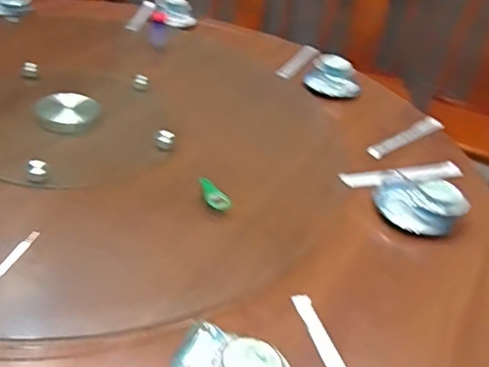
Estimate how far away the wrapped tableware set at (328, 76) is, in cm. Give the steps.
Edges: (303, 83), (359, 83)
Actual size ≈ 16.8 cm
Size in pixels = 359 - 303 = 56 px
Focal length ≈ 550 px
Distance = focal length * actual size / size in pixels = 550 * 16.8 / 56 = 165.0 cm
